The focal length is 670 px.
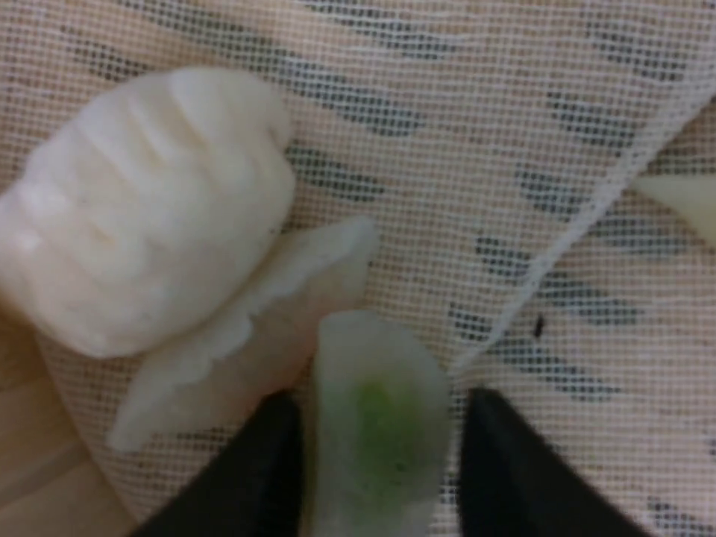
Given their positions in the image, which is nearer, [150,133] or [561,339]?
[150,133]

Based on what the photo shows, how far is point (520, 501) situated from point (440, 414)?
0.039 meters

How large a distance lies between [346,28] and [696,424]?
0.096m

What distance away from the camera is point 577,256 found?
0.401ft

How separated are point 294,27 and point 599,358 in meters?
0.082

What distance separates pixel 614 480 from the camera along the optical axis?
122 millimetres

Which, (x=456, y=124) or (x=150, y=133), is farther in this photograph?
(x=456, y=124)

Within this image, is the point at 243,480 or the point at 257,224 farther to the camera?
the point at 257,224

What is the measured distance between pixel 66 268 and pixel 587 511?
7.9 centimetres

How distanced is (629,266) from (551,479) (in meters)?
0.051

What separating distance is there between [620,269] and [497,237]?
0.90 inches

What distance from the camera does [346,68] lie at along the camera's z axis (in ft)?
0.404

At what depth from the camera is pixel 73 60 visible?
4.86 inches

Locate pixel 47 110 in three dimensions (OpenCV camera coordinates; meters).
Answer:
(-0.056, -0.029, 0.124)

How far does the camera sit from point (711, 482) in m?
0.120

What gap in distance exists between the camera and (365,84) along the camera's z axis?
12.3cm

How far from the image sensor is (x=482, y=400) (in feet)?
0.360

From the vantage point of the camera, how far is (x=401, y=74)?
0.404ft

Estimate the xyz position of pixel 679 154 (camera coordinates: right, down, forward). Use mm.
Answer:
(56, -20, 118)

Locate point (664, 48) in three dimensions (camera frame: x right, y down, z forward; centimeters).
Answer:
(5.3, -3.8, 11.8)

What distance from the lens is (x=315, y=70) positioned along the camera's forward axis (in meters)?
0.124
